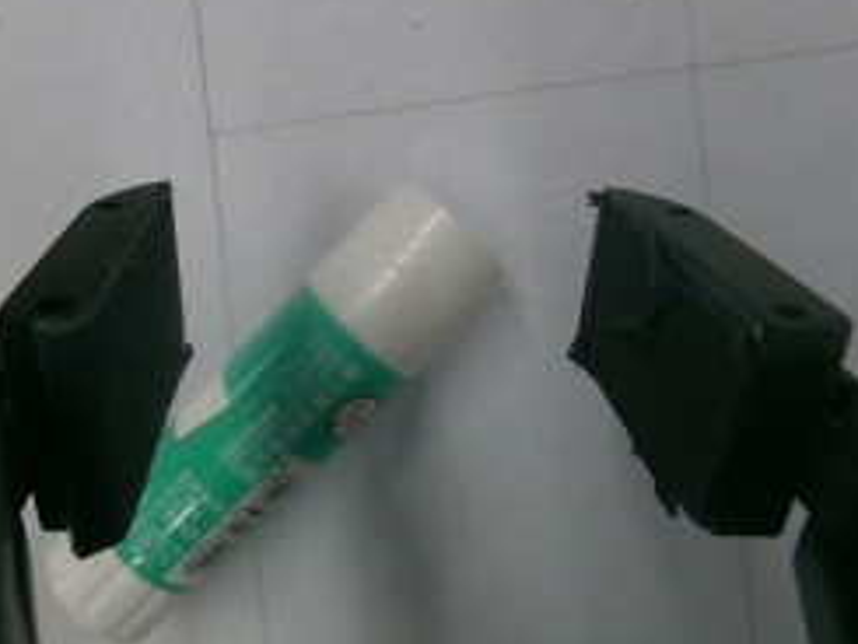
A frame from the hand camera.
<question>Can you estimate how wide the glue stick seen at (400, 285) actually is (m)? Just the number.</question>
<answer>0.024</answer>
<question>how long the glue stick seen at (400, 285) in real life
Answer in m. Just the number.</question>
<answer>0.096</answer>
